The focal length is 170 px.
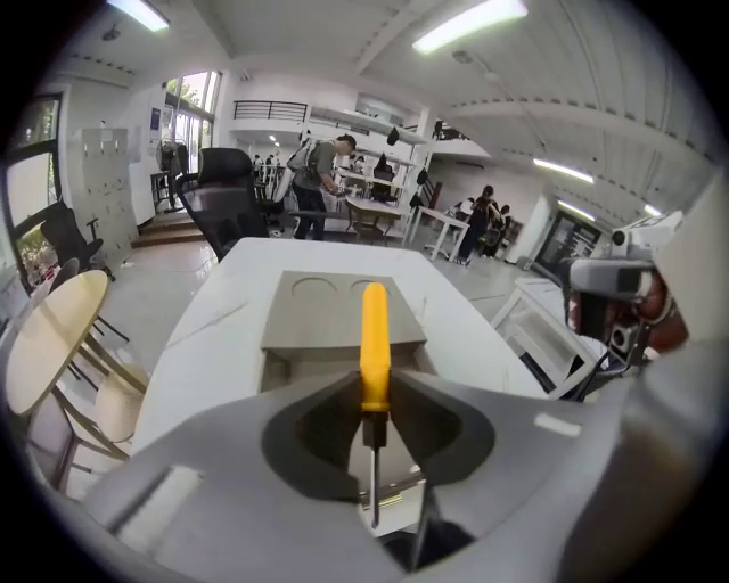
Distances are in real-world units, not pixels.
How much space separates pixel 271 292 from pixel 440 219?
2826 millimetres

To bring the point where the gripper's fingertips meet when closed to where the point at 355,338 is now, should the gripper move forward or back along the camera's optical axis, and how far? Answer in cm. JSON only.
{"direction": "forward", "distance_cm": 12.3}

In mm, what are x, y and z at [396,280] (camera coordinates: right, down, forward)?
(86, -27, 491)

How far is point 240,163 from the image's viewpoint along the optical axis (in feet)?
2.16

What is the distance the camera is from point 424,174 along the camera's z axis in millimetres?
2470

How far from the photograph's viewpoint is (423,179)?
2.51 m

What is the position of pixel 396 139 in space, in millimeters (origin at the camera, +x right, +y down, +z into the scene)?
(426, -2154, 1971)

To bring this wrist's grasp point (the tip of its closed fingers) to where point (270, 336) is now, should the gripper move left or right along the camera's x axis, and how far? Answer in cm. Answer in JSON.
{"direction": "left", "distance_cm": 13.2}

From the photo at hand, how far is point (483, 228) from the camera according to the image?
2.73 meters

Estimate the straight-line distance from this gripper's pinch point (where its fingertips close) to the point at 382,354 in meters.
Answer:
0.01

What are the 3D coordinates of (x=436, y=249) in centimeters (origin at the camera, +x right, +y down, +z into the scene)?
(118.3, -68.4, 276.2)

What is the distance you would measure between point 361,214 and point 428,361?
6.428ft

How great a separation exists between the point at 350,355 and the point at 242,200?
1020 mm

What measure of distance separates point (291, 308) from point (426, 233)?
477.5 centimetres

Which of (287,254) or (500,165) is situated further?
(500,165)

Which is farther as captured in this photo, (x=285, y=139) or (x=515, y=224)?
(x=285, y=139)

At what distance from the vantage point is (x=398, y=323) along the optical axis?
0.27 metres

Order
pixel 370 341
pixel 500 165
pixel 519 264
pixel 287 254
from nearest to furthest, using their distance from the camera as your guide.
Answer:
pixel 370 341, pixel 287 254, pixel 500 165, pixel 519 264

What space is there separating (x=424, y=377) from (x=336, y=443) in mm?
63

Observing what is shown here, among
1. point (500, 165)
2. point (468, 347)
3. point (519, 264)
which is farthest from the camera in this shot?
point (519, 264)

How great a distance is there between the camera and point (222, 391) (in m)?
0.16

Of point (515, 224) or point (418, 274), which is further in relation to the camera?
point (515, 224)

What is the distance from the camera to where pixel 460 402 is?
62mm

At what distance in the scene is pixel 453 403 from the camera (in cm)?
6.3

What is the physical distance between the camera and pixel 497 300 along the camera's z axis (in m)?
2.34

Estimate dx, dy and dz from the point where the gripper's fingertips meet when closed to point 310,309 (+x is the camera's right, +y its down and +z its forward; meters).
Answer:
(-0.096, -0.024, 0.150)

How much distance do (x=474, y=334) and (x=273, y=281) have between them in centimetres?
48.6
